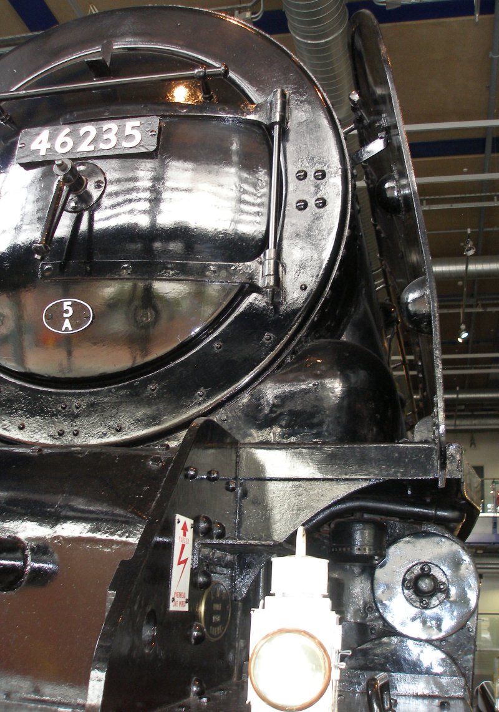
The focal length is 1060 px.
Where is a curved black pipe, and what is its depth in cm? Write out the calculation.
Location: (384, 512)
Edge pixels: (307, 519), (461, 512)
Size in pixels = √((461 - 307)² + (519 - 512)²) = 154 px
Real size ≈ 50.9 cm
Distance = focal length × real size / size in pixels = 1060 × 50.9 / 154 = 350.4 cm
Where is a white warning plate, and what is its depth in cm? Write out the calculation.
Location: (181, 564)
Edge pixels: (178, 610), (184, 516)
Size in pixels = √((184 - 178)² + (610 - 516)²) = 94 px
Real size ≈ 26.0 cm
Distance = focal length × real size / size in pixels = 1060 × 26.0 / 94 = 293.2 cm
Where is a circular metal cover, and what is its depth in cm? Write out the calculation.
Location: (440, 612)
Edge pixels: (417, 534), (434, 639)
Size in pixels = √((434 - 417)² + (639 - 534)²) = 106 px
Real size ≈ 34.7 cm
Distance = focal length × real size / size in pixels = 1060 × 34.7 / 106 = 347.0 cm
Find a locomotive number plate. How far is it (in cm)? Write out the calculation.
Location: (89, 139)
Edge pixels: (18, 147), (159, 131)
Size in pixels = √((159 - 18)² + (147 - 131)²) = 142 px
Real size ≈ 51.4 cm
Distance = focal length × real size / size in pixels = 1060 × 51.4 / 142 = 383.7 cm
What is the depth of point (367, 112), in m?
4.146
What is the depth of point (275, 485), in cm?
332.1
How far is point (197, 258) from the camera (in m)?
3.697
